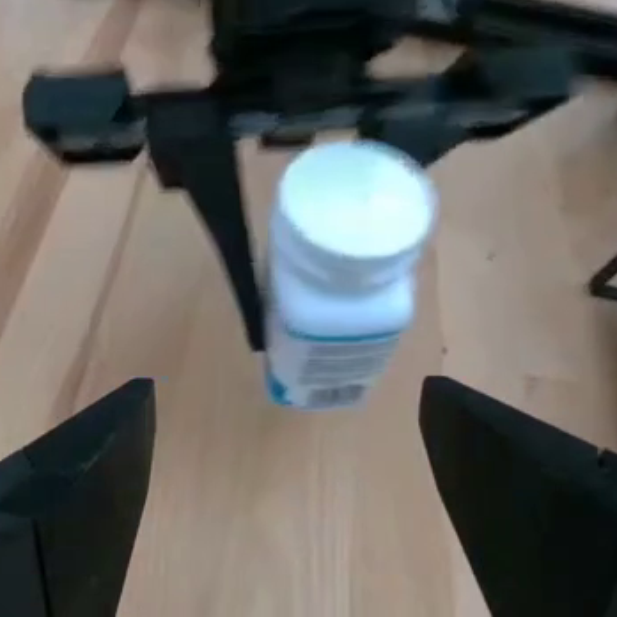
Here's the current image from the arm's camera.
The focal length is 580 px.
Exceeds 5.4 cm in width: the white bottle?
No
